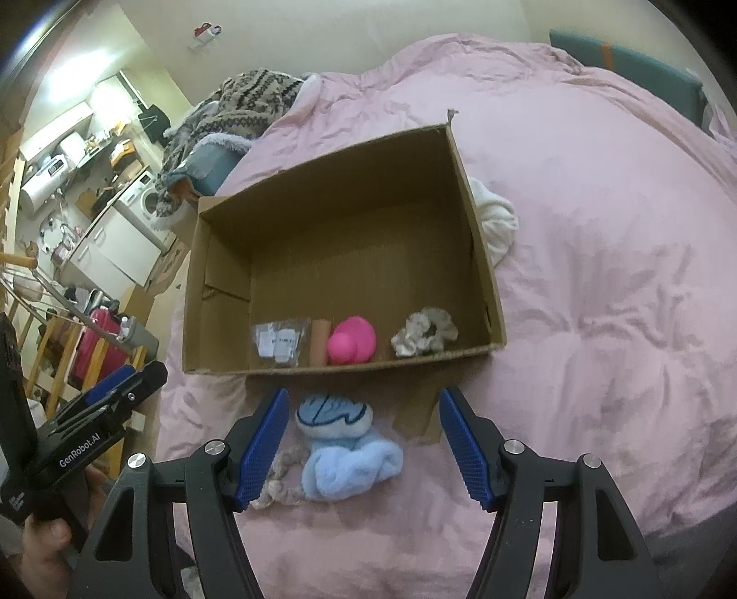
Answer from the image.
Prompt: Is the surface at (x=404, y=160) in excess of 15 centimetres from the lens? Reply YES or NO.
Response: YES.

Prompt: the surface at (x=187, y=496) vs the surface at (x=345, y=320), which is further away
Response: surface at (x=345, y=320)

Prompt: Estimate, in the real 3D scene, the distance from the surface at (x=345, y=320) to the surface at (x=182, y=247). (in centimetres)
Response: 259

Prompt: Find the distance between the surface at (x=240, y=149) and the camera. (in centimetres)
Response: 63

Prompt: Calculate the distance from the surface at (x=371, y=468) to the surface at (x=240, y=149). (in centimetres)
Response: 81

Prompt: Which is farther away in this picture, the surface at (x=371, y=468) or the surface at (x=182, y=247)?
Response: surface at (x=182, y=247)

